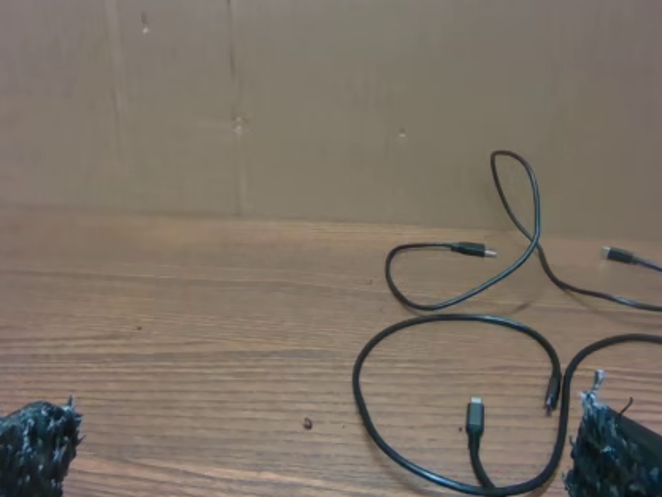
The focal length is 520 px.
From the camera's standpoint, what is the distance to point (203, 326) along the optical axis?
0.438 m

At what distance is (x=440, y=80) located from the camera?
56.0 centimetres

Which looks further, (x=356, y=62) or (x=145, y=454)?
(x=356, y=62)

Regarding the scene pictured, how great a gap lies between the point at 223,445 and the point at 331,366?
10.3cm

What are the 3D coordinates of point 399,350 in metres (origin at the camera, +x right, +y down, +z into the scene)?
(0.054, 0.081, 0.411)

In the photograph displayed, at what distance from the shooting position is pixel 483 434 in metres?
0.334

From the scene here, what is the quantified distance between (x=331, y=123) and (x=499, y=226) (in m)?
0.236

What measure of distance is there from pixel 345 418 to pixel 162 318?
0.194m

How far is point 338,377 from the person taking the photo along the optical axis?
1.251 ft

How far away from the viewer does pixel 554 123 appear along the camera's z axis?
0.566 m

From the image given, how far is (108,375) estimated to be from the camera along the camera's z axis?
380 millimetres

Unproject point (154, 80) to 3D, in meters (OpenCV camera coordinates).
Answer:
(-0.204, -0.195, 0.591)

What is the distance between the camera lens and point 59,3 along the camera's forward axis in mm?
566

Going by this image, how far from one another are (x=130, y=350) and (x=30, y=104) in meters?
0.391

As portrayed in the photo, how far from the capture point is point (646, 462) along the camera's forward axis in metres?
0.076

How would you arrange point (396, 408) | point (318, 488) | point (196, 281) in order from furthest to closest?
point (196, 281)
point (396, 408)
point (318, 488)

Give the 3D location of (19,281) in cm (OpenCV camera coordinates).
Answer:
(-30.6, 3.3, 50.1)

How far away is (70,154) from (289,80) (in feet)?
0.974

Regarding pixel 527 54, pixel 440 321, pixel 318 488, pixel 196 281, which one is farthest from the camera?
pixel 527 54

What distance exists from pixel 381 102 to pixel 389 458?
1.285 feet

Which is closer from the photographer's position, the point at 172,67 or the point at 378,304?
the point at 378,304

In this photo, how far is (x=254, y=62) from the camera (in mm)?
572
